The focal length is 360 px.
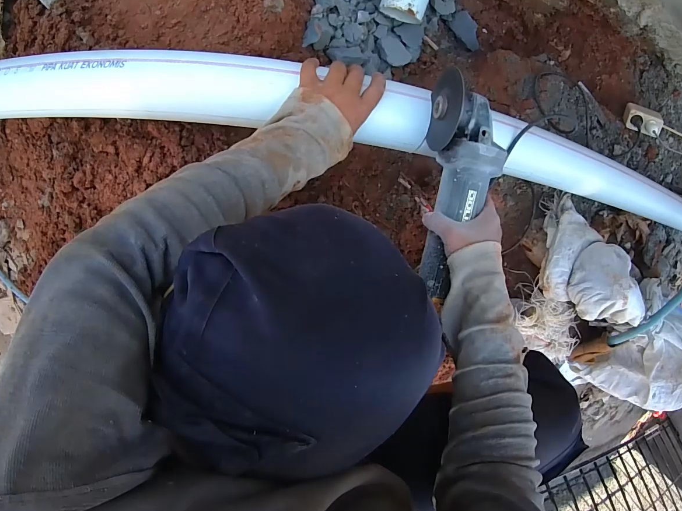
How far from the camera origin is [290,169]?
33.2 cm

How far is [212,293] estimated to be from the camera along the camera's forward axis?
0.17m

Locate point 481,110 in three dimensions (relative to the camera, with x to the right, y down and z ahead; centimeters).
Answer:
(15.8, -16.2, 35.9)

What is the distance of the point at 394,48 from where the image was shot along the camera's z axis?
653 mm

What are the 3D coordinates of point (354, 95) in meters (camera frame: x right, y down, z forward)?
(0.014, -0.175, 0.365)

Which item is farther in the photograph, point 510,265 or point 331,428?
point 510,265

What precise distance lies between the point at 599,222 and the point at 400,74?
0.59 m

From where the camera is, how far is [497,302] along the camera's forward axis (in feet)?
1.18

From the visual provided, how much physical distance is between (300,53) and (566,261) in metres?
0.62

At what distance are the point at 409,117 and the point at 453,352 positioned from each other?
299mm

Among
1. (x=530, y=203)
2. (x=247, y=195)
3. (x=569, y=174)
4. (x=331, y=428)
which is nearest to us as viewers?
(x=331, y=428)

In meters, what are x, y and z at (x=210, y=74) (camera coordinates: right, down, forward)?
(-0.146, -0.200, 0.344)

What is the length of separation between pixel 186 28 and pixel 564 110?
0.72 meters

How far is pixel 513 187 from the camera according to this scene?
653 millimetres

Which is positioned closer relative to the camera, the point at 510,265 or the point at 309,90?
the point at 309,90

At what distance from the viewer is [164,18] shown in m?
0.44

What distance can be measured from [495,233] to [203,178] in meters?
0.33

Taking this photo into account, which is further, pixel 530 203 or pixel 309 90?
pixel 530 203

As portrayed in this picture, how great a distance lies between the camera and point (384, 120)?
0.44m

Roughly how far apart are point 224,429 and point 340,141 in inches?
11.88

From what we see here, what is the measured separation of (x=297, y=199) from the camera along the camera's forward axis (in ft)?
2.01

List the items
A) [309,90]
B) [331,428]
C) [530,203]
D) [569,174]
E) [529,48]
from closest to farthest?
[331,428]
[309,90]
[569,174]
[530,203]
[529,48]

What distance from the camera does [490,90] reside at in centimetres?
62.7
